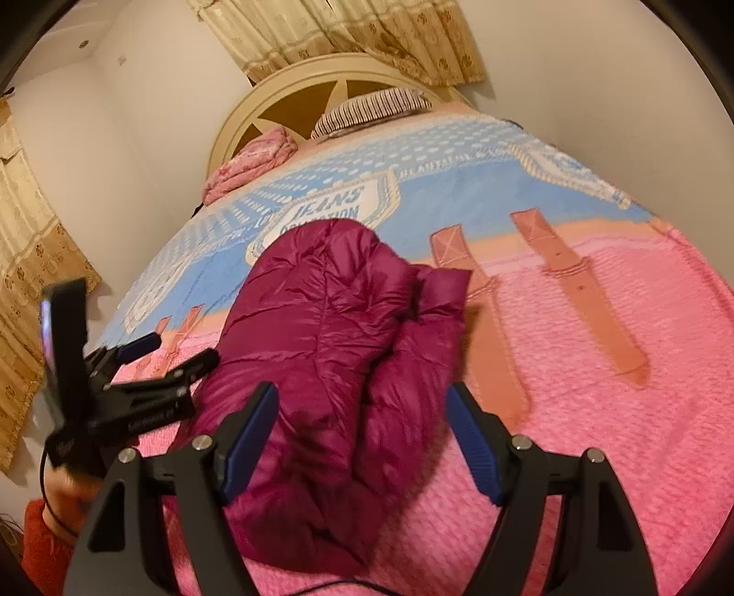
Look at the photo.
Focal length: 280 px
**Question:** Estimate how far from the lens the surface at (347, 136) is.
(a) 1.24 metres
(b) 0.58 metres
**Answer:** a

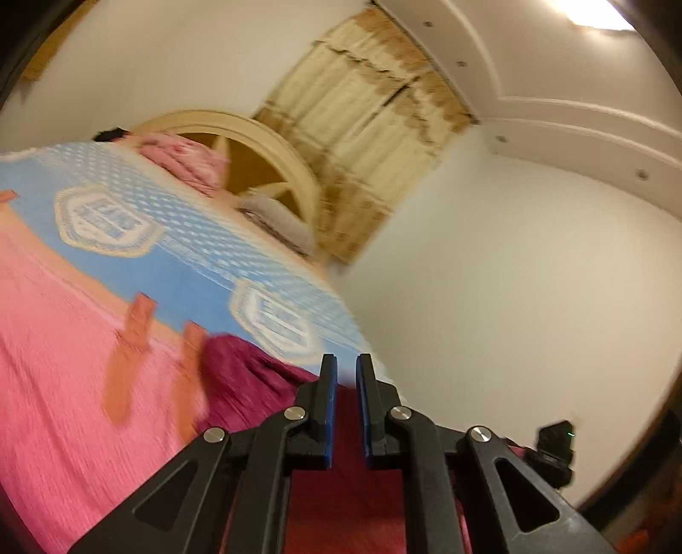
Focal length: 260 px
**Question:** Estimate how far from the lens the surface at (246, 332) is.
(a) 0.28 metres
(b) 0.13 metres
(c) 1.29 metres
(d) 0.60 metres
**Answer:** d

